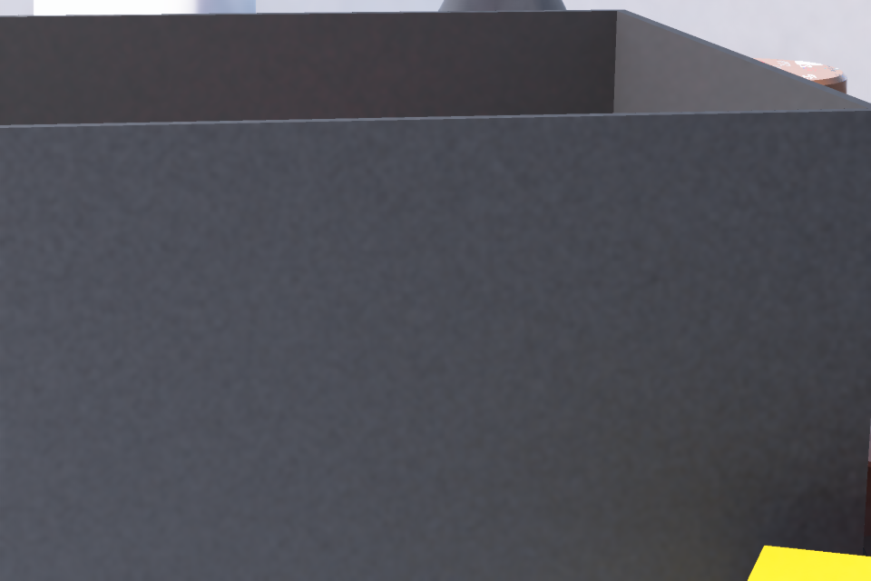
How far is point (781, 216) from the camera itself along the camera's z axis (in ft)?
2.409

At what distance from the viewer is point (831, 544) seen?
2.503 ft

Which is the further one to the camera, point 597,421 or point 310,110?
point 310,110

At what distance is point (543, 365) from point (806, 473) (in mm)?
93

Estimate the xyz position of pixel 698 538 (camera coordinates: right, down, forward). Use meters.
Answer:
(0.080, 0.076, 0.752)

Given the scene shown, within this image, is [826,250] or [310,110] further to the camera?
[310,110]

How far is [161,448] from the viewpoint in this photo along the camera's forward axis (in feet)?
2.316

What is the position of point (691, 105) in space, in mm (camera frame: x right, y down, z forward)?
(93, -67, 893)

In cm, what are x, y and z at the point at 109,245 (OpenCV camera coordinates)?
(-9.1, -1.3, 68.9)

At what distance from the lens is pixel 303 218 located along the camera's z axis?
70.0 centimetres

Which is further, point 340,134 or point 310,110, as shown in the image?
point 310,110

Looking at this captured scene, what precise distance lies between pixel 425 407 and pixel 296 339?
0.044 m

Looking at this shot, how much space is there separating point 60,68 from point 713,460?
0.321 m

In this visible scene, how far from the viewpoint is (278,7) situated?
187.62 inches

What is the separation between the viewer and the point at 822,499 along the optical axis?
0.759 meters

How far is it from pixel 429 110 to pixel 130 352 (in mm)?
296

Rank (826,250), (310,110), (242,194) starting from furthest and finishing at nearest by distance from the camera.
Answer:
1. (310,110)
2. (826,250)
3. (242,194)

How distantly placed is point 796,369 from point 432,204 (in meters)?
0.126

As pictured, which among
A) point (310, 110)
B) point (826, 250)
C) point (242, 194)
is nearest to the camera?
point (242, 194)

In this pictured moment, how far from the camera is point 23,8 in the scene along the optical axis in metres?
4.261

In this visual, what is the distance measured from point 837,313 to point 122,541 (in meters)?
0.225

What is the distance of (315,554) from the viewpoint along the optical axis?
0.724 m

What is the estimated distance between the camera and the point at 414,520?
0.729 metres
